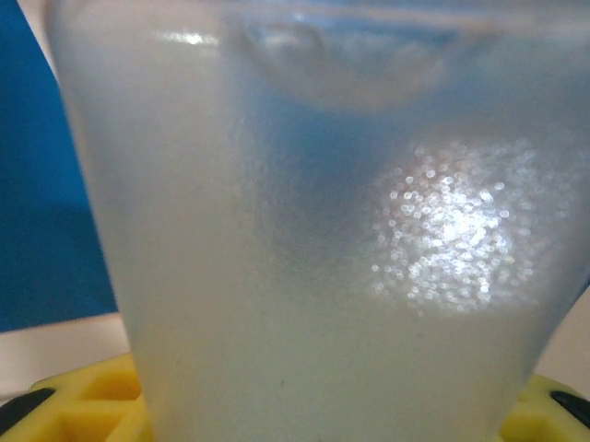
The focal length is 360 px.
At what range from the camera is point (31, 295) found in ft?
1.33

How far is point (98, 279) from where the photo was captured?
40.7 cm

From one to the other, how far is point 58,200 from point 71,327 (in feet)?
0.67

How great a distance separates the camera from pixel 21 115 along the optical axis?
10.90 inches

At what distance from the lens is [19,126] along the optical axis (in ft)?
0.93

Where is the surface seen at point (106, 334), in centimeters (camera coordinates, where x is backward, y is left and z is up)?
(-47.3, 24.6, -15.0)

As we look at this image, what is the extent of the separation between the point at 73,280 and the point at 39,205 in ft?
0.35

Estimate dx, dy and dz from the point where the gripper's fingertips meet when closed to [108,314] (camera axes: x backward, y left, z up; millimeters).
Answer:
(-354, 232, -83)

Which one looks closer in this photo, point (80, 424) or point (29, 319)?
point (80, 424)

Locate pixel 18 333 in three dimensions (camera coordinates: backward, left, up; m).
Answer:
(-0.442, 0.338, -0.139)

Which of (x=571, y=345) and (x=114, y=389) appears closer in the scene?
(x=114, y=389)

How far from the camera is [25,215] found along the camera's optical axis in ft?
1.10

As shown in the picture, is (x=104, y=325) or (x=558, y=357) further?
(x=104, y=325)

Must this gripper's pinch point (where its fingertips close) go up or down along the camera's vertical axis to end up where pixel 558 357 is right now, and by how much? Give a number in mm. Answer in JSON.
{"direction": "down", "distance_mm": 105}

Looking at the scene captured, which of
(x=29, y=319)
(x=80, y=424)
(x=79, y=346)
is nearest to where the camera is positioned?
(x=80, y=424)

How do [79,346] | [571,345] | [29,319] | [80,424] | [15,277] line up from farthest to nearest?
1. [79,346]
2. [29,319]
3. [15,277]
4. [571,345]
5. [80,424]

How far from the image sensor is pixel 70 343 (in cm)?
47.2

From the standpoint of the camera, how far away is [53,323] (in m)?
0.44

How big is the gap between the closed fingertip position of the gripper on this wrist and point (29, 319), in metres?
0.47

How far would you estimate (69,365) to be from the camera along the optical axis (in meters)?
0.50

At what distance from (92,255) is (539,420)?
16.21 inches

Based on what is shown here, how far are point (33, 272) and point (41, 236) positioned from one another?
56mm

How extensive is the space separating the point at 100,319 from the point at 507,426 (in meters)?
0.49

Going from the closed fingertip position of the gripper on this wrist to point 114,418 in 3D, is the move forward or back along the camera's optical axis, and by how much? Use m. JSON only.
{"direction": "back", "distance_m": 0.036}

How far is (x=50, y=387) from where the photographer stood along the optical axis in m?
0.06

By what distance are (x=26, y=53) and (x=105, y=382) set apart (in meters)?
0.28

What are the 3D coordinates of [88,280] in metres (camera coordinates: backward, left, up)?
(-0.405, 0.231, -0.067)
